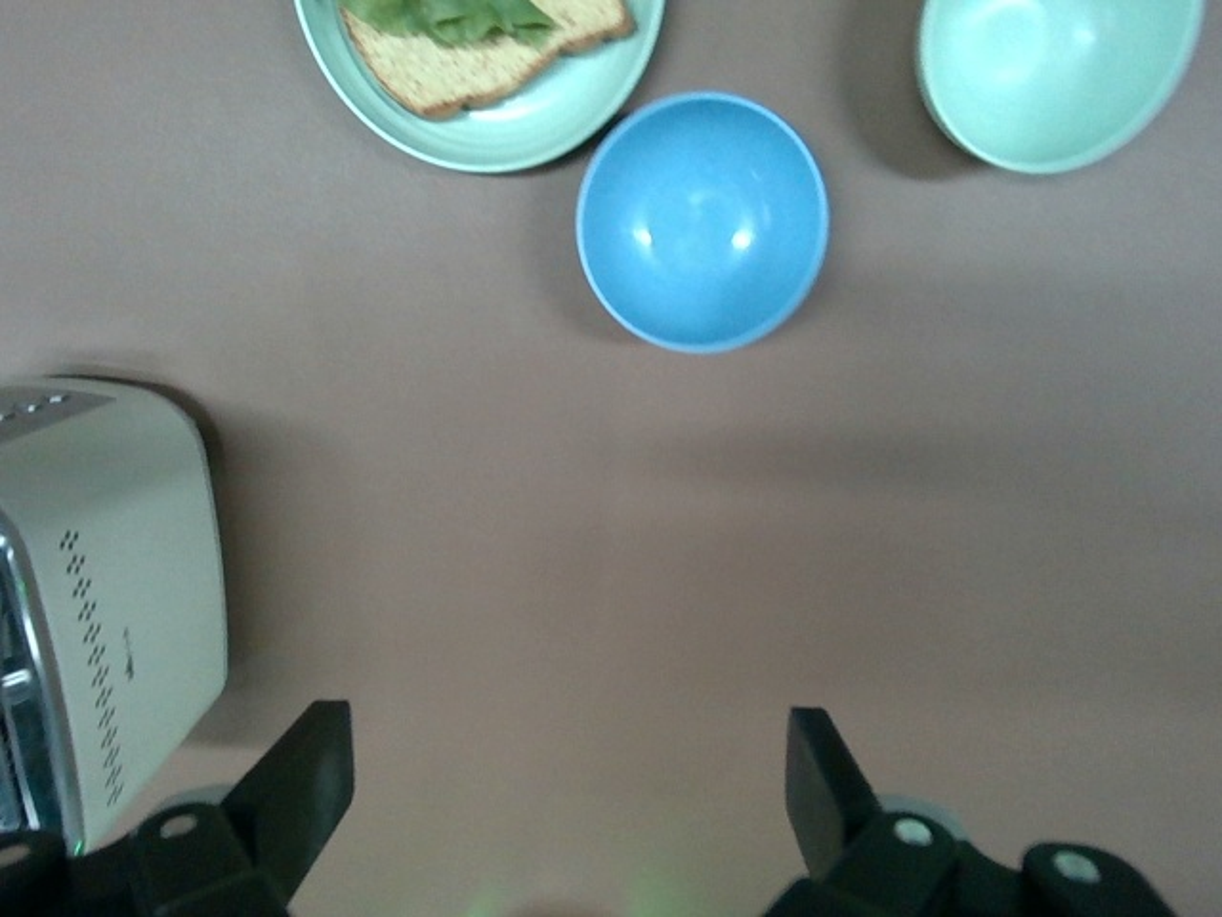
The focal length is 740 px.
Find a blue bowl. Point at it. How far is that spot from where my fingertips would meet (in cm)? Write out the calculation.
Where the fingertips would meet: at (570, 746), depth ≈ 16.4 cm
Blue bowl: at (701, 201), depth ≈ 44.1 cm
Ahead = object depth - fingertip depth = 44.1 - 16.4 = 27.7 cm
Right of the fingertips ≈ 6.1 cm
Down from the fingertips ≈ -22.1 cm
Total distance = sqrt(ahead^2 + right^2 + down^2) = sqrt(27.7^2 + 6.1^2 + (-22.1)^2) = 36.0 cm
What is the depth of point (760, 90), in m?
0.429
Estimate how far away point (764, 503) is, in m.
0.508
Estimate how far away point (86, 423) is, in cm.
40.6
